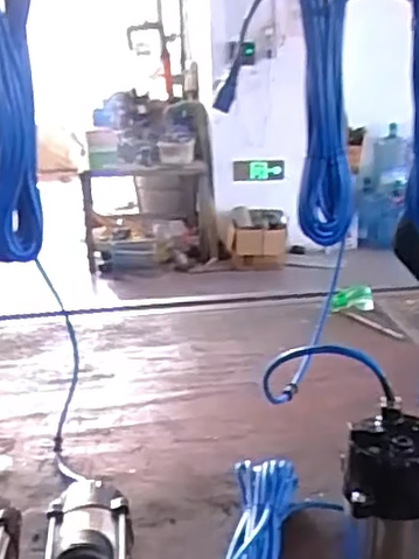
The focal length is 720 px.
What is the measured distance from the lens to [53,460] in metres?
1.044

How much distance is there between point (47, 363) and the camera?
1.363m

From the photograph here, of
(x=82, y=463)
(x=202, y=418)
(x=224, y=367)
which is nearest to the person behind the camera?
(x=82, y=463)

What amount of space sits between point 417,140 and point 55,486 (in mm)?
660

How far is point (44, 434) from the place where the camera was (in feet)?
3.628

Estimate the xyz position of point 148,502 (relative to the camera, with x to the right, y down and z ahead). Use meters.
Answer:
(-0.078, 0.287, 0.914)

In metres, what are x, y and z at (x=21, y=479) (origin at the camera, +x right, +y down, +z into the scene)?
(-0.261, 0.278, 1.001)

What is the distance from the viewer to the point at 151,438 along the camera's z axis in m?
1.077

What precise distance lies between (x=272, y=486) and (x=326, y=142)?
1.390 ft

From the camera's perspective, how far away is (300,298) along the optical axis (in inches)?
63.98

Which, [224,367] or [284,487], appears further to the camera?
[224,367]

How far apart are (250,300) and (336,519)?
33.36 inches

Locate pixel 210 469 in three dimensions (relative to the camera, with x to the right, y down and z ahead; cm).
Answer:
(0.1, 26.2, 97.7)

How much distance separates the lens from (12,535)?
0.783 metres

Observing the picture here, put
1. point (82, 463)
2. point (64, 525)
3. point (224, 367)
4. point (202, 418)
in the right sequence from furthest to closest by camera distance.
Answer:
point (224, 367) → point (202, 418) → point (82, 463) → point (64, 525)

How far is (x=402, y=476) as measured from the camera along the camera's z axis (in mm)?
583

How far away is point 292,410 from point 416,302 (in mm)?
588

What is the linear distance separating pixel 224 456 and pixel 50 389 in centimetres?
39.1

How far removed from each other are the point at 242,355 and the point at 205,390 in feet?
0.458

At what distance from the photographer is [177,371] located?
1.317 m

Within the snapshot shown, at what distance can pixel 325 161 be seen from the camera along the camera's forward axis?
838 mm

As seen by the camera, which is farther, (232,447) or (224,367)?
(224,367)

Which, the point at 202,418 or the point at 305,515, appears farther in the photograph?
the point at 202,418
